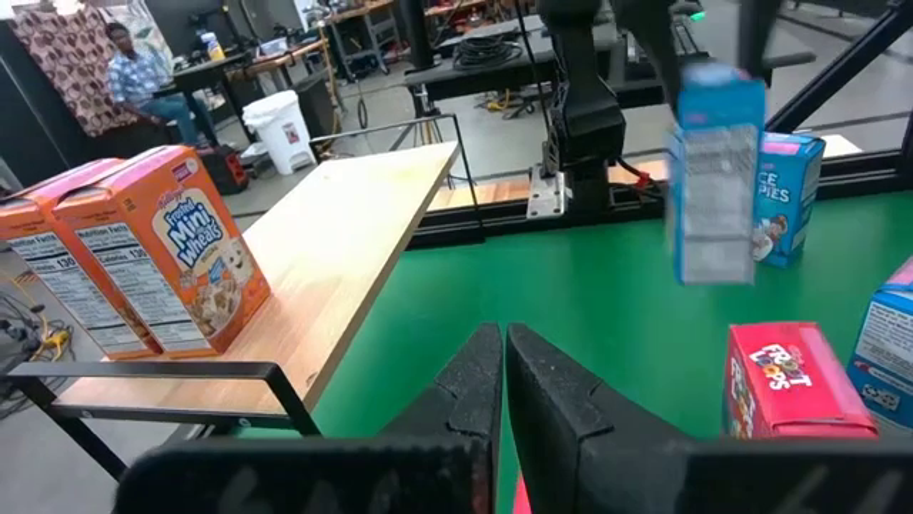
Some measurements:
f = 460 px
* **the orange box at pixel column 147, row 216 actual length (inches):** 5
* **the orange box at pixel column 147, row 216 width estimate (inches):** 3
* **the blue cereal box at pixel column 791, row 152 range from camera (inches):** 16
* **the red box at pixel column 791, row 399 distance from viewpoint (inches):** 8
